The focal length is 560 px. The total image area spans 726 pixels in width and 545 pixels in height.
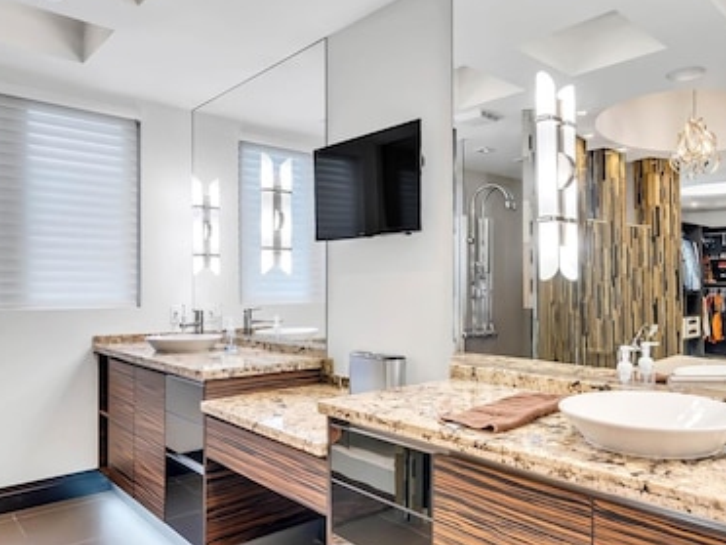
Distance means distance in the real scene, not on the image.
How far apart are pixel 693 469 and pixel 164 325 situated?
3751mm

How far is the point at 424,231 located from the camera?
2.45 meters

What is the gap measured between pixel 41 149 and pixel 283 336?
193 centimetres

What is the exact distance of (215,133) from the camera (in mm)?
4054

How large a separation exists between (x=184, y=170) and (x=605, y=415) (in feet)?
11.8

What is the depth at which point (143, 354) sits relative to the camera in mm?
3386

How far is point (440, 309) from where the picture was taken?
2366 millimetres

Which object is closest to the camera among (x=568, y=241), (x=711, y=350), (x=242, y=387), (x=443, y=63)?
(x=711, y=350)

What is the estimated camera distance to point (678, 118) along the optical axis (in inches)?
60.5

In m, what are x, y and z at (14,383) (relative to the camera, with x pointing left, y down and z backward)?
(2.05, 0.68, -3.67)

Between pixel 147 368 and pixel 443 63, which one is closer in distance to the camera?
pixel 443 63

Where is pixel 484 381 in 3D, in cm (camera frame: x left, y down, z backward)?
(-48, 42, -210)

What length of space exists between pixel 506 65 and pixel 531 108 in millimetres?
208

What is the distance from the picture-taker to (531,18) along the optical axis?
197 cm

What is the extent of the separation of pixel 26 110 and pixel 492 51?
3.02 metres

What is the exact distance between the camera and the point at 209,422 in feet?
8.55

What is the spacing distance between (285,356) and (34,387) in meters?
1.65

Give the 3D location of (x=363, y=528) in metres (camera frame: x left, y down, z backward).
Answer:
(-0.01, 0.79, -1.71)

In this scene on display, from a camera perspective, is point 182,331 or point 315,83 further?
point 182,331

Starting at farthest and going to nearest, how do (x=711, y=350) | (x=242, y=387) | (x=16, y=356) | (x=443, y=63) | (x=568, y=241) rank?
(x=16, y=356), (x=242, y=387), (x=443, y=63), (x=568, y=241), (x=711, y=350)

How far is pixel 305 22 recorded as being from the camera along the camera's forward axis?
283 centimetres

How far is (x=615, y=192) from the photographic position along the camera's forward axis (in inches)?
68.0

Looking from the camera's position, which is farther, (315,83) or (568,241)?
(315,83)
